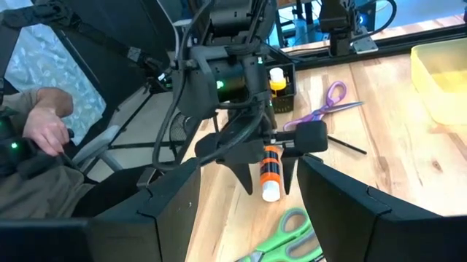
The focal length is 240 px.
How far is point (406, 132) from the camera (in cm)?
40.1
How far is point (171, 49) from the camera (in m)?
3.62
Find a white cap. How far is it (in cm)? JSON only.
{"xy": [271, 188], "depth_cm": 36.2}
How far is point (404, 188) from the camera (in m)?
0.33
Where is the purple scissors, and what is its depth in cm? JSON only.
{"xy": [328, 108], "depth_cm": 50.1}
